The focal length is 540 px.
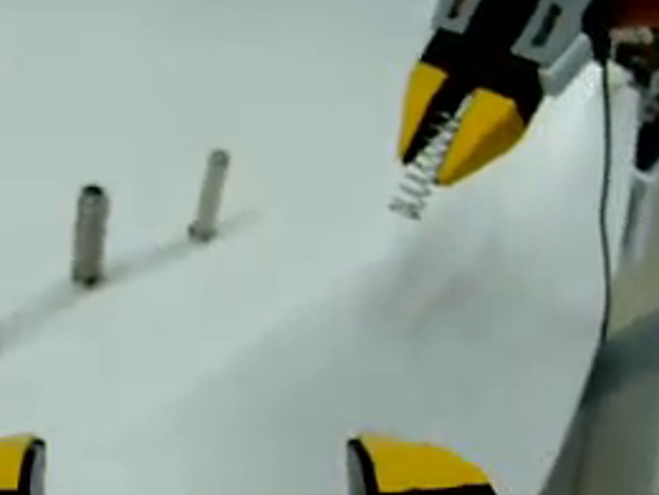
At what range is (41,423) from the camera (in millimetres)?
191

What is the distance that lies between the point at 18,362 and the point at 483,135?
22.7 cm

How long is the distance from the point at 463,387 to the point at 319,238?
5.27 inches

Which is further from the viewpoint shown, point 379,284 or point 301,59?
point 301,59

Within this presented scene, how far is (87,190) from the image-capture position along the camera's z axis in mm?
224

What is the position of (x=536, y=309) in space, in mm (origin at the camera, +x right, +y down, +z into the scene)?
(155, 47, 375)

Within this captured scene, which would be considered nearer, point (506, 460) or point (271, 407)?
point (271, 407)

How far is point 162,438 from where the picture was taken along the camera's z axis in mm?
210

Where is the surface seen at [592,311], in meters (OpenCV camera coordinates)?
(0.217, 0.055, 0.399)

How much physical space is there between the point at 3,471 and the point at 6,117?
0.345 meters

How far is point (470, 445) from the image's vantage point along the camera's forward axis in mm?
264

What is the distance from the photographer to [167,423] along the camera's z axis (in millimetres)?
216

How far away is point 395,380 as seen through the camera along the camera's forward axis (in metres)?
0.281

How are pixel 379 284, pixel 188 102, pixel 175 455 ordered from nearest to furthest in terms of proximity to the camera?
pixel 175 455, pixel 379 284, pixel 188 102

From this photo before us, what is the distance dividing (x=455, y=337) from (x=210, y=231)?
0.164 m

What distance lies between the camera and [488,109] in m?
0.222

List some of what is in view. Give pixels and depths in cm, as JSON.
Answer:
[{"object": "pins", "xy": [92, 236], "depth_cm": 23.3}]

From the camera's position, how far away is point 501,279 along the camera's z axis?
389 mm
